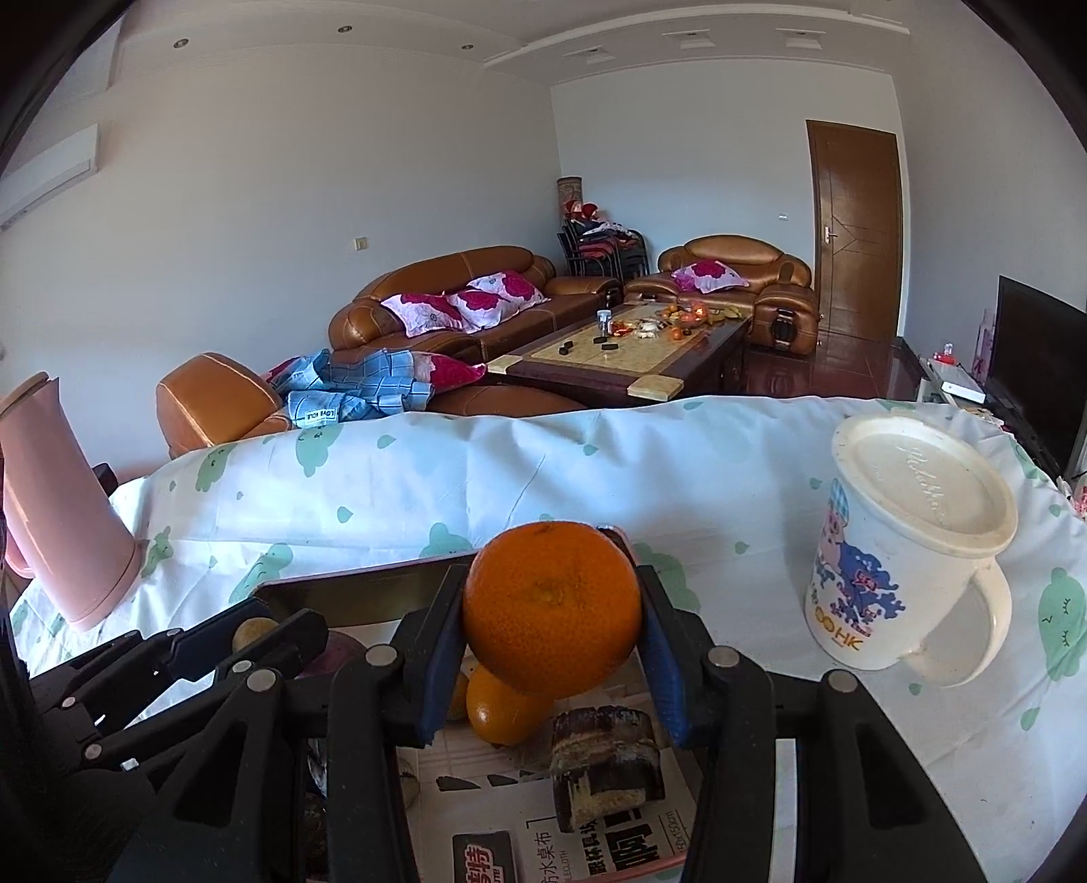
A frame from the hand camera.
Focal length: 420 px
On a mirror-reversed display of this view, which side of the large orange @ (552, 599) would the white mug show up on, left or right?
left
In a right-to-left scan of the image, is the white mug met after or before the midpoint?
before
